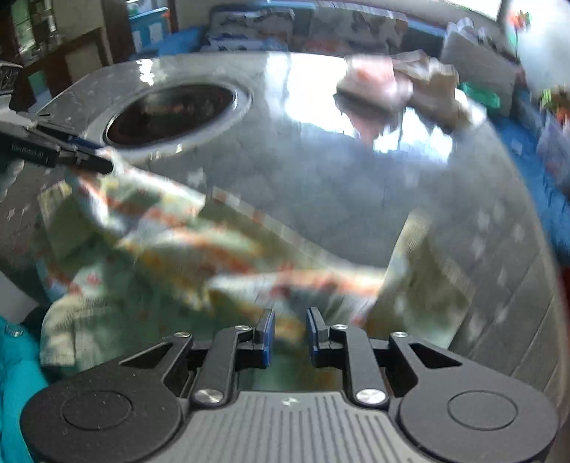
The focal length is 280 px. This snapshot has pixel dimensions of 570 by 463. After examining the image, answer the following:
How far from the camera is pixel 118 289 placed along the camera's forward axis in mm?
198

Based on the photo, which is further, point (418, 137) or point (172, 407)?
point (418, 137)

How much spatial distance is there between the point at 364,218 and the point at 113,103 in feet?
1.80

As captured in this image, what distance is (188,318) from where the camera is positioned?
188 millimetres

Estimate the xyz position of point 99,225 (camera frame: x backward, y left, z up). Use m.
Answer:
(-0.213, 0.171, 0.008)

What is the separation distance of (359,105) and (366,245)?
28.8 cm

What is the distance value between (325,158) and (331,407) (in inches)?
11.66

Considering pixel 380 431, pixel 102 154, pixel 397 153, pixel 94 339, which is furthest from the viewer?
pixel 397 153

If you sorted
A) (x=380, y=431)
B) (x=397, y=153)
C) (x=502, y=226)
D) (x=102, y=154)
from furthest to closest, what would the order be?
(x=397, y=153), (x=502, y=226), (x=102, y=154), (x=380, y=431)

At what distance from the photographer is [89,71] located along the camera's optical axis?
2.10 m

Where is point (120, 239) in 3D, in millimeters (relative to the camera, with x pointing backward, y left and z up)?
(-210, 144, -5)

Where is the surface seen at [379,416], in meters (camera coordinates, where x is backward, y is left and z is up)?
(-0.045, -0.019, -0.038)

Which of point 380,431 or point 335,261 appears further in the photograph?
point 335,261

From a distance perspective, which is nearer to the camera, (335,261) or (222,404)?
(222,404)

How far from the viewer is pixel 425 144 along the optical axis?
1.160 feet

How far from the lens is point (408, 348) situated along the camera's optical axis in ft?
0.24

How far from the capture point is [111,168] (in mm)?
238

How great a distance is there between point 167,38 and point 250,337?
6.581ft

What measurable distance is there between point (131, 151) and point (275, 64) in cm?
38.7

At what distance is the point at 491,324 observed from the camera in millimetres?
187

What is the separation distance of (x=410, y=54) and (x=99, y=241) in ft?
6.57

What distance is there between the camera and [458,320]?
0.612 ft

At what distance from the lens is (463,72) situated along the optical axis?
129.6cm
